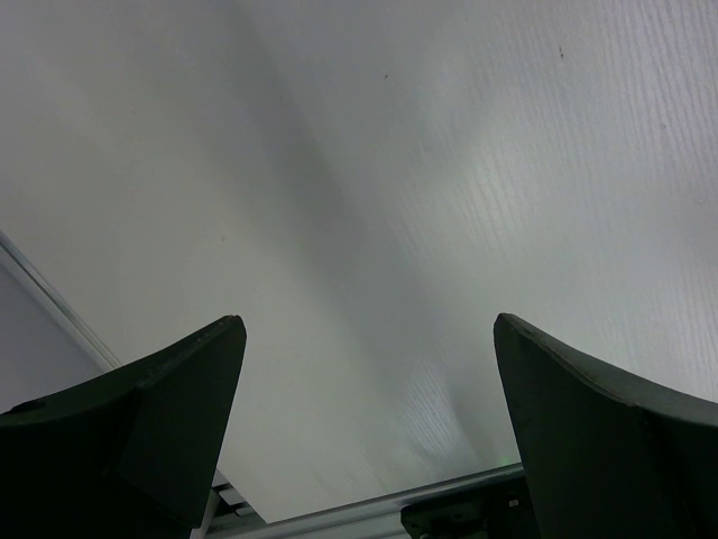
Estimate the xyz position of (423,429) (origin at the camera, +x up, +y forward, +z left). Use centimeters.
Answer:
(-12.2, 33.4, -4.5)

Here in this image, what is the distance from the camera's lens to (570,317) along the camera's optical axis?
0.907ft

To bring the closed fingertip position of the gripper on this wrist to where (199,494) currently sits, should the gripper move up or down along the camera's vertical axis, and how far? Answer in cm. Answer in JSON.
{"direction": "down", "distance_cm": 3.8}

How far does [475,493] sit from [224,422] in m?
0.302

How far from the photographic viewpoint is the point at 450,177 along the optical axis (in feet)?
0.793

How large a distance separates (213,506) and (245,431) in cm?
14.8

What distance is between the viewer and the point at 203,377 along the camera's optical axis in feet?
0.374

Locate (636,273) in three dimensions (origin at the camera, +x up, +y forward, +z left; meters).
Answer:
(-0.002, 0.259, -0.162)

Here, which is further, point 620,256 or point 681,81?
point 620,256

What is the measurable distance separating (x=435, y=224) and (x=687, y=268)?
5.93 inches

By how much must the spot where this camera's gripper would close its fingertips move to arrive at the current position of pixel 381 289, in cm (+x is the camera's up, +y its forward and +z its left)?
(0.7, 13.0, -1.0)

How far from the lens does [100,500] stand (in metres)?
0.072

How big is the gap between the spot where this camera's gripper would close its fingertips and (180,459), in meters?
0.070

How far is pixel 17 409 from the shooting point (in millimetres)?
74

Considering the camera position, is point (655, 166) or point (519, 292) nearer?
point (655, 166)

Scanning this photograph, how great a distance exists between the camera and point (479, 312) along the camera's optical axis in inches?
11.06

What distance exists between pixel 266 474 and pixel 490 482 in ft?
0.619

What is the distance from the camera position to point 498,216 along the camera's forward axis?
250mm

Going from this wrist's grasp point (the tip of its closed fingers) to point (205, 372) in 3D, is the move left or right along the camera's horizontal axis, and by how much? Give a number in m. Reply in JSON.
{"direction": "left", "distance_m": 0.043}

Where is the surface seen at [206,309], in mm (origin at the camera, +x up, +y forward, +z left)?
(-27, 298, 108)

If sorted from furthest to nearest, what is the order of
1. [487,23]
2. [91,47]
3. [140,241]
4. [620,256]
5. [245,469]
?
[245,469], [140,241], [620,256], [91,47], [487,23]

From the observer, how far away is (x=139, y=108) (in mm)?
238

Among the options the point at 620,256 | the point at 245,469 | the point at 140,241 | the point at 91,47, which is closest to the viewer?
the point at 91,47

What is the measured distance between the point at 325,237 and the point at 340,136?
0.199ft

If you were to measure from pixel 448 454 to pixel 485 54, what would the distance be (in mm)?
283

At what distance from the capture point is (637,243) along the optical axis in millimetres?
250

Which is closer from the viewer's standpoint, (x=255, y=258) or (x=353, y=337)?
(x=255, y=258)
